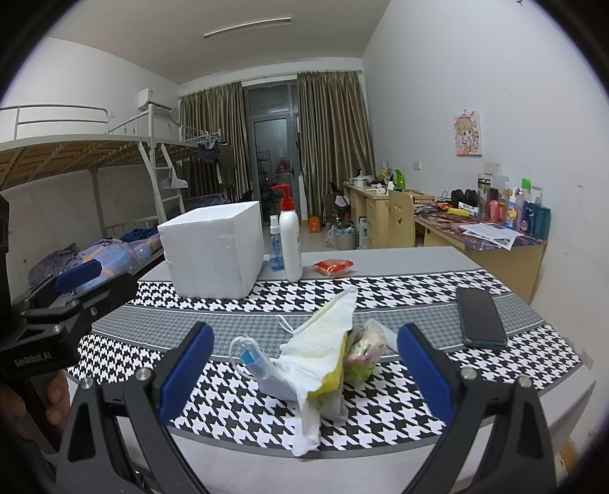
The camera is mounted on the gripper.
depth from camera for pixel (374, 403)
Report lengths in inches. 8.1
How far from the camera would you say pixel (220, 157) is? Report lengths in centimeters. 317.8
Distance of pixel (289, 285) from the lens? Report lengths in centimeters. 47.3
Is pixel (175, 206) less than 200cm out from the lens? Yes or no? no
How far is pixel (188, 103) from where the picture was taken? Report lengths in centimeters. 317.6
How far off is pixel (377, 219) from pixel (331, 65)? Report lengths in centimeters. 319.5
